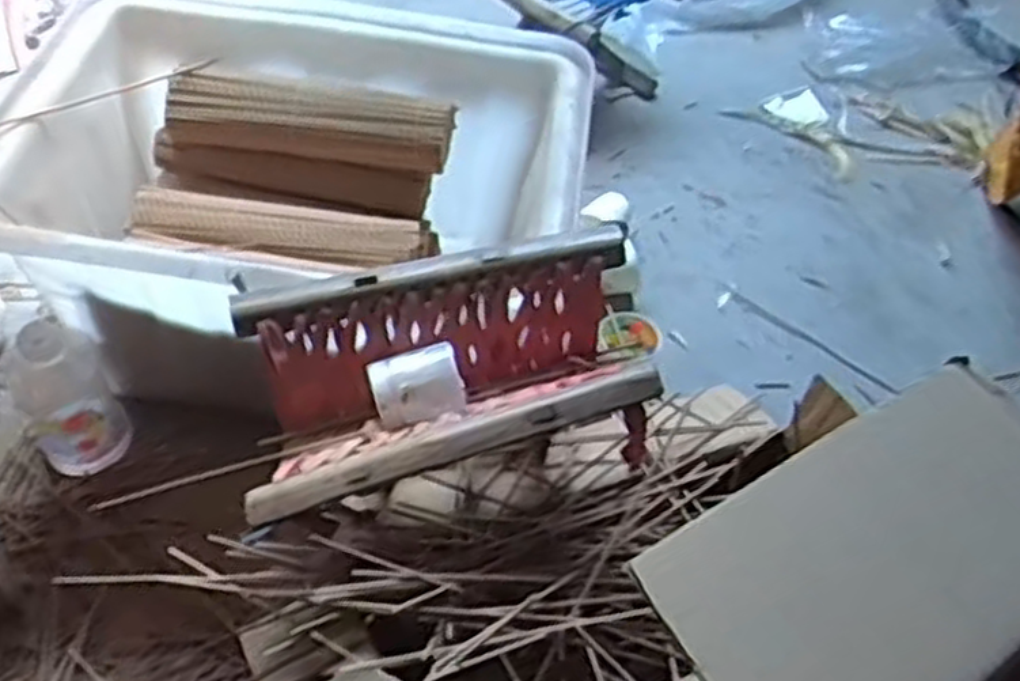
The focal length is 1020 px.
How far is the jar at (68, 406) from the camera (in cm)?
105.4
